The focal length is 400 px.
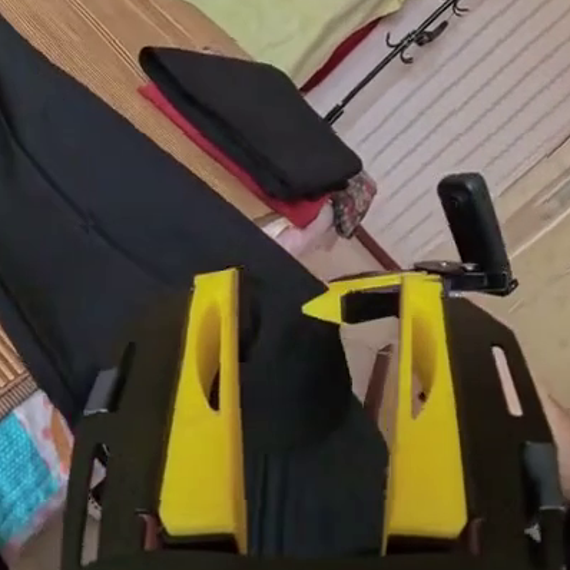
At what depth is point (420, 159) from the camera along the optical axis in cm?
216.8

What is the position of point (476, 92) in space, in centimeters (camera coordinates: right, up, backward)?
(104.6, 108.0, -193.5)

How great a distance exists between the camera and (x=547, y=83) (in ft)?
5.902

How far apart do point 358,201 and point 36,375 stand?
83.7 centimetres

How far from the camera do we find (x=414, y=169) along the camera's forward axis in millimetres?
2201

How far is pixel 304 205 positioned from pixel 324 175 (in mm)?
57

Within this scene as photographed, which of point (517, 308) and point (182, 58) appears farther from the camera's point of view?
point (517, 308)

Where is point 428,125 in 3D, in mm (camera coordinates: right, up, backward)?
(799, 904, -2076)

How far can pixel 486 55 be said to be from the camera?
1839 mm

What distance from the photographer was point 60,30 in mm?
503

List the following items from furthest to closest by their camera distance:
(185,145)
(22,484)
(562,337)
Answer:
(562,337), (185,145), (22,484)

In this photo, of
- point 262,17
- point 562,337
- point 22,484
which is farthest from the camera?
point 262,17

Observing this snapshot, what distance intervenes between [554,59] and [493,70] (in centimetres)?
38.9

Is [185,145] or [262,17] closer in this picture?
[185,145]

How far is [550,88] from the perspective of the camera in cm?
180.2

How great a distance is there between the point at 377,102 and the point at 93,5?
1.771m

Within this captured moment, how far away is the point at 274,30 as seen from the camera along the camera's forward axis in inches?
66.67

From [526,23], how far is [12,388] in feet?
8.528

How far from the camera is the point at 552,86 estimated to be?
5.892 ft

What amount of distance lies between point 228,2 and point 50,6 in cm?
145.7

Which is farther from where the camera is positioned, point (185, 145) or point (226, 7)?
point (226, 7)

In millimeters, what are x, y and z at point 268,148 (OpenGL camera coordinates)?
(-26, 198, -568)

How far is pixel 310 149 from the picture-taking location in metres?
0.641
